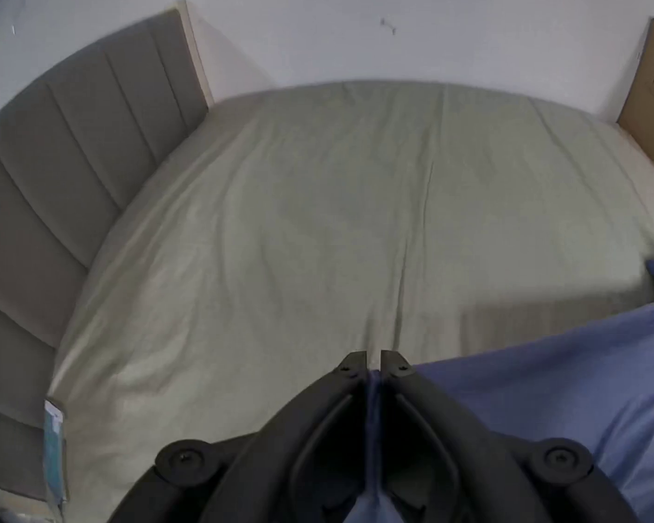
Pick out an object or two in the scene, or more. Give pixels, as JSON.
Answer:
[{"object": "grey padded headboard", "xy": [38, 203]}]

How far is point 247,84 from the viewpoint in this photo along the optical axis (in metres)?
0.715

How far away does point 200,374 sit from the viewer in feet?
0.847

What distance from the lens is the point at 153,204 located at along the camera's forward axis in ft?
1.491

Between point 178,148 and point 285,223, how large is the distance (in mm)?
473

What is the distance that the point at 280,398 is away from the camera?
23.3 centimetres

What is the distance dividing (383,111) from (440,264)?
402 mm

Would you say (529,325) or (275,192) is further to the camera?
(275,192)

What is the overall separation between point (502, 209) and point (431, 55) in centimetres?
57.2

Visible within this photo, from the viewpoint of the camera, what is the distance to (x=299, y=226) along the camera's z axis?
34.9 centimetres

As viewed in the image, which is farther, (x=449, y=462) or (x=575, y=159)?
(x=575, y=159)

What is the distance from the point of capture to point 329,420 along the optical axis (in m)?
0.070

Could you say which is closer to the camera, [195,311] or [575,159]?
[195,311]

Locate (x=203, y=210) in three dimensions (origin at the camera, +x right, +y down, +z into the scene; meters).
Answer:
(-0.206, -0.081, 0.407)

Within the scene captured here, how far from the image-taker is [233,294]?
0.307 meters

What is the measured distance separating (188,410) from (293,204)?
299mm

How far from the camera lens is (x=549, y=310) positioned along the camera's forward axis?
0.222 metres

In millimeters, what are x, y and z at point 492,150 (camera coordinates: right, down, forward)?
(298, -204, 388)
